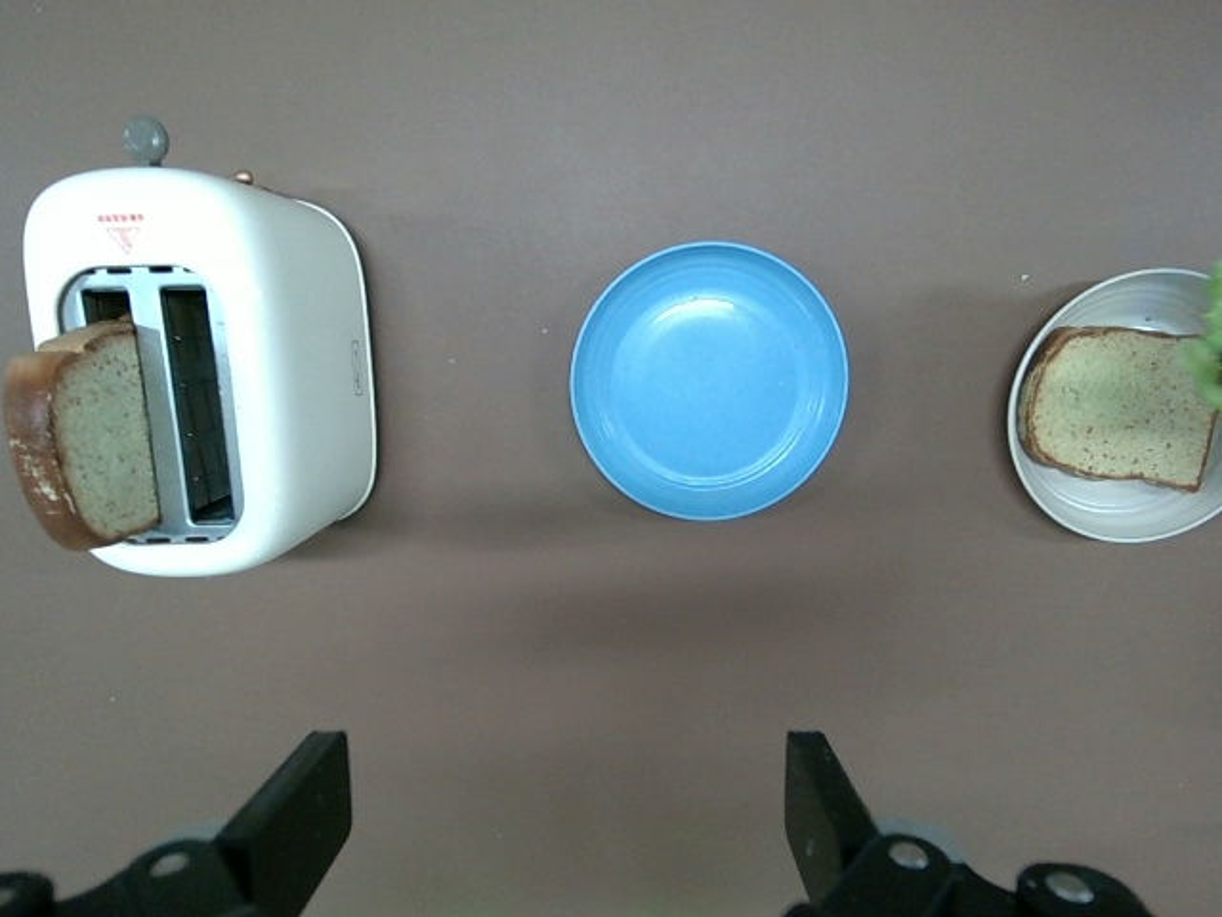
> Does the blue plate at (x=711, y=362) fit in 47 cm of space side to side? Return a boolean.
true
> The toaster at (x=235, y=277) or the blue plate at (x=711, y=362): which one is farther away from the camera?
the blue plate
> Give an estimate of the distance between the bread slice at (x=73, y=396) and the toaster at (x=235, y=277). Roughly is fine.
about 10 cm
